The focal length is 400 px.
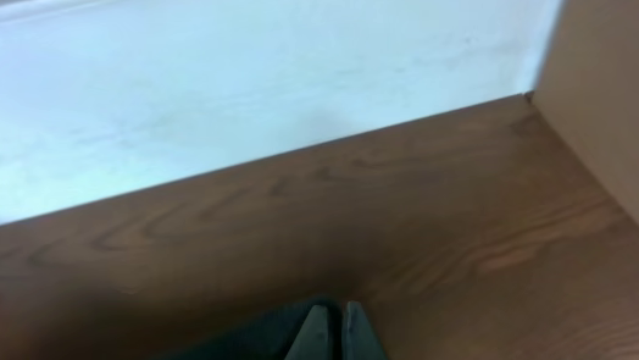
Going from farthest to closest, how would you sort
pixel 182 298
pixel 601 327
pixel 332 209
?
pixel 332 209 → pixel 182 298 → pixel 601 327

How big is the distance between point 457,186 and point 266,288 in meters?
0.371

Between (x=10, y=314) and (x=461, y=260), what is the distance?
73.2 centimetres

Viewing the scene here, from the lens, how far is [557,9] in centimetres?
66.4

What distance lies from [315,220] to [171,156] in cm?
29.4

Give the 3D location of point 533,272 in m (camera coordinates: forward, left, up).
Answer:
(0.573, -0.321, -0.139)

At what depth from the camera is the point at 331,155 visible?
78.0 centimetres

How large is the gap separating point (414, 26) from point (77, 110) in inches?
21.74

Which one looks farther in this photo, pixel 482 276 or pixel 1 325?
pixel 1 325

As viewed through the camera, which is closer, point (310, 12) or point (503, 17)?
point (310, 12)

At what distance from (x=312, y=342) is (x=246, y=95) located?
25.16 inches

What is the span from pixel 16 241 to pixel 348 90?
0.675 metres

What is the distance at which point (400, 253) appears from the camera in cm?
62.5

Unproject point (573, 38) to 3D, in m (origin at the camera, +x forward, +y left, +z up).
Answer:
(0.643, -0.427, 0.237)

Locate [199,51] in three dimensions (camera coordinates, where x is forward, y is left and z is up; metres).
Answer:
(0.605, 0.179, 0.192)

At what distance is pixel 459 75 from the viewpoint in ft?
2.432

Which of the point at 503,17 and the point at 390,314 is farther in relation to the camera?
the point at 503,17

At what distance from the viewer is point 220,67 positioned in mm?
631

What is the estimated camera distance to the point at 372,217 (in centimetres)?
67.5

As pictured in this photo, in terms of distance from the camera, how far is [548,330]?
519 millimetres

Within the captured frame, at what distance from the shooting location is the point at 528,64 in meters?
0.757

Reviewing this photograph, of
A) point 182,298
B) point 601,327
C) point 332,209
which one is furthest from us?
point 332,209

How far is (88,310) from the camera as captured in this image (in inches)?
25.29
